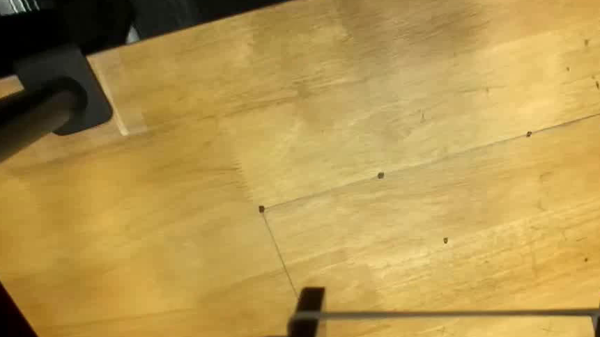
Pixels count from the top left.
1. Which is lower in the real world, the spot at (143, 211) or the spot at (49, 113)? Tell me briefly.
The spot at (143, 211) is lower.
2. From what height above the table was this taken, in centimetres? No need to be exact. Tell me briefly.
The camera is at 40 centimeters.
